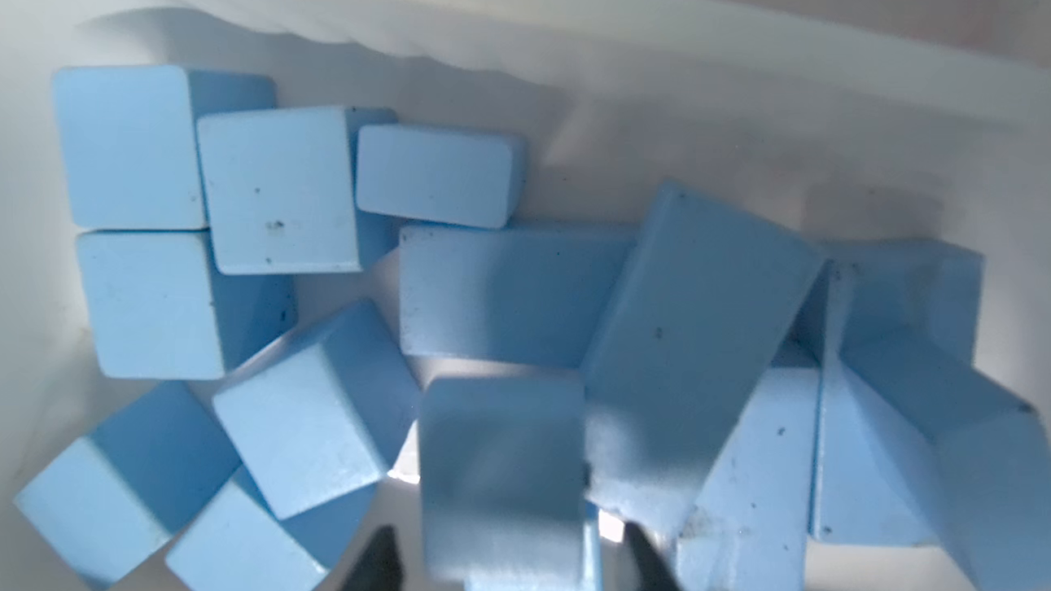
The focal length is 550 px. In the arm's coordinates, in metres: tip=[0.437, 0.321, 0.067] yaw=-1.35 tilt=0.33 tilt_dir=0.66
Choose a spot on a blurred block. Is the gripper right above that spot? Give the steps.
Blurred block: pixel (501, 474)
Spot straight below the gripper: (505, 517)
Error right in the image ~ 0.000 m
Error up in the image ~ 0.007 m
Image right, in the arm's axes = (cos(yaw), sin(yaw)) = (cos(-1.35), sin(-1.35)) = (0.219, -0.976)
Image up, in the arm's axes = (-sin(yaw), cos(yaw)) = (0.976, 0.219)
Move = error right * image right + error up * image up = 0.000 * (0.219, -0.976) + 0.007 * (0.976, 0.219) = (0.007, 0.002) m
Goal = tip + move = (0.437, 0.321) + (0.007, 0.002) = (0.444, 0.323) m
Length of the move = sqrt(0.007**2 + 0.002**2) = 0.007 m
Lined up (within 0.02 m)? 0.007 < 0.02, so yes
